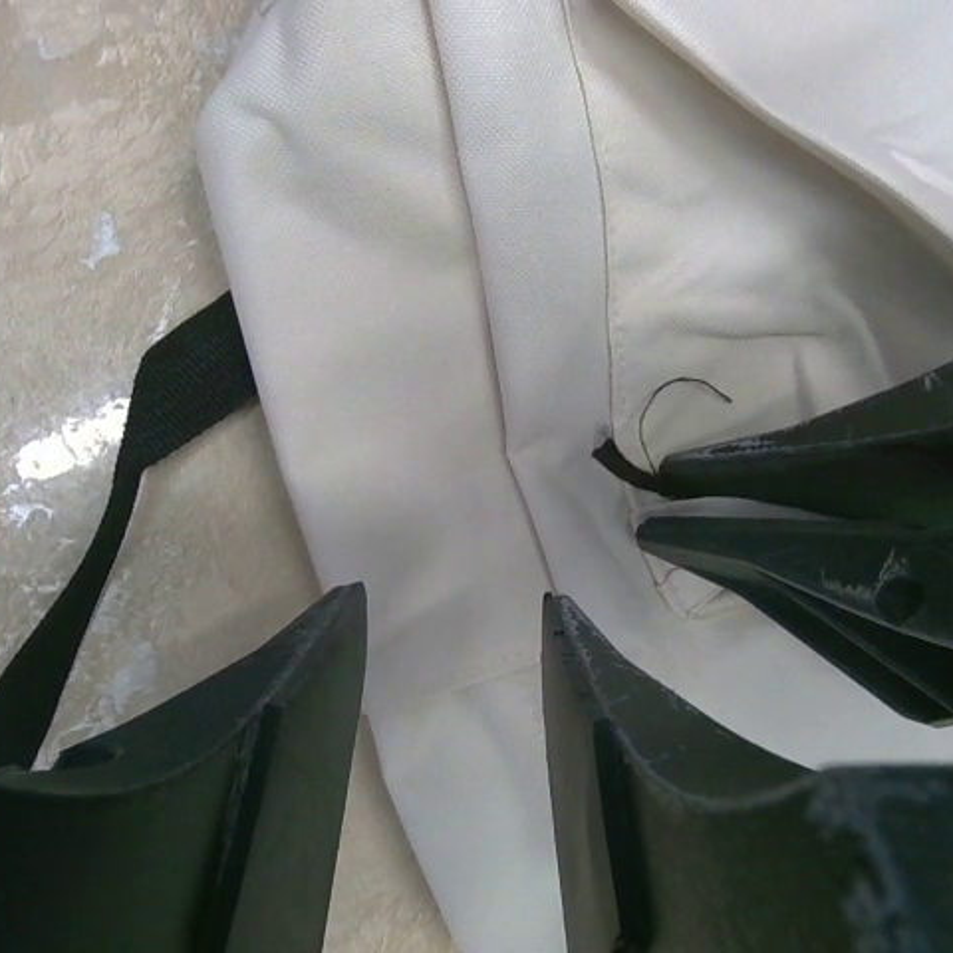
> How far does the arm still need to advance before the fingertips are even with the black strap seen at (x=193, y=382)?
0.057 meters or so.
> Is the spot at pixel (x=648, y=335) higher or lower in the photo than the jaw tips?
The spot at pixel (x=648, y=335) is higher in the photo.
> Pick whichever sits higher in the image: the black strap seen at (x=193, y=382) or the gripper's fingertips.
In the image, the black strap seen at (x=193, y=382) appears higher than the gripper's fingertips.
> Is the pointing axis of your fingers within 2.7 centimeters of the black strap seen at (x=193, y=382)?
No
